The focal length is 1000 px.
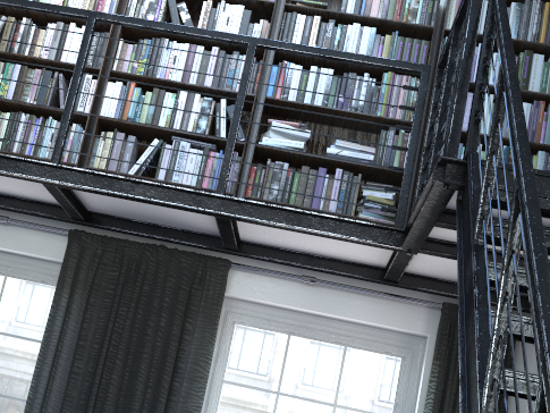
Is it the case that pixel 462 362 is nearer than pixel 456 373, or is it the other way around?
pixel 462 362

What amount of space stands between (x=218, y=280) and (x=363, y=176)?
1.00 meters

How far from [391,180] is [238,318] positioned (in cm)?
115

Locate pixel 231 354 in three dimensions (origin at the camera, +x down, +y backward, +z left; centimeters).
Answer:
(84, -568, 25)

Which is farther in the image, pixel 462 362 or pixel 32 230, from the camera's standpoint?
pixel 32 230

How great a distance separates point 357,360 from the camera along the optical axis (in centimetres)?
567

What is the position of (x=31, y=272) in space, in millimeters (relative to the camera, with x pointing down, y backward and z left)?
(389, -5783, 1426)

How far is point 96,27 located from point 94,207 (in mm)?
1089

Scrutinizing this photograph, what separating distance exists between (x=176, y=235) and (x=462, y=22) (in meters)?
2.10

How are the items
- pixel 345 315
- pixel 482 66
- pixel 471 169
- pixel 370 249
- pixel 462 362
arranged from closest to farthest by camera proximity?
pixel 462 362
pixel 471 169
pixel 482 66
pixel 370 249
pixel 345 315

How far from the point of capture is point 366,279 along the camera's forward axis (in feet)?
18.3

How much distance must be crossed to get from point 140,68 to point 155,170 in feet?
1.95

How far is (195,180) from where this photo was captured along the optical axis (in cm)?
551

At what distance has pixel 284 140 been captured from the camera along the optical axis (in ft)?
18.3

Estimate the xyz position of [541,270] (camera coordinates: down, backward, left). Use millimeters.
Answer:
(129, -2083, -533)

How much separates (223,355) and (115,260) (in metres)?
0.81

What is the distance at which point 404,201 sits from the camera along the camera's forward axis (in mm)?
4778

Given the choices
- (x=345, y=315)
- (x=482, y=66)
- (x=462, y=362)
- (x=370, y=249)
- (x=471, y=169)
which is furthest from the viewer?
(x=345, y=315)

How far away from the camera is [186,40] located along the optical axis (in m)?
5.76

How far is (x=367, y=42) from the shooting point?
225 inches

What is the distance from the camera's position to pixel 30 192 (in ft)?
18.1

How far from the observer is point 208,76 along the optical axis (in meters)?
5.66

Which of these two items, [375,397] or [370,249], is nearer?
[370,249]
